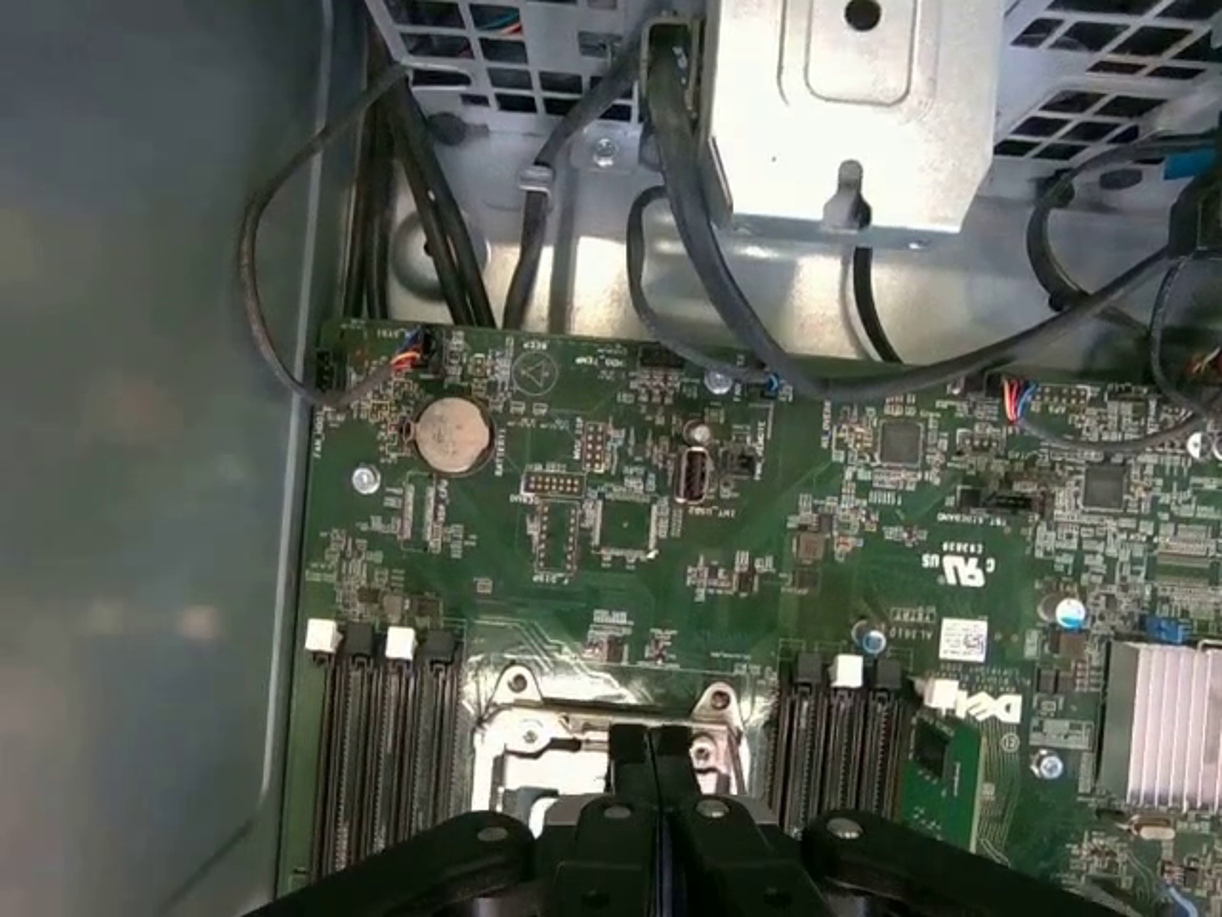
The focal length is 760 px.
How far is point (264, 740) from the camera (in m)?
0.200
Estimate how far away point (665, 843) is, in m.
0.112
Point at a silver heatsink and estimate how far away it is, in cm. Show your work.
Pixel: (1165, 688)
Edge pixels: (1160, 646), (1160, 807)
Apparent size = 807 − 646 = 161 px
Real size ≈ 4.2 cm
Depth = focal length × real size ÷ apparent size = 760 × 4.2 ÷ 161 = 19.8 cm
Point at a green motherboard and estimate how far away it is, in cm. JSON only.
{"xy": [881, 600], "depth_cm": 20.9}
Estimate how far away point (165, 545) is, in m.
0.145
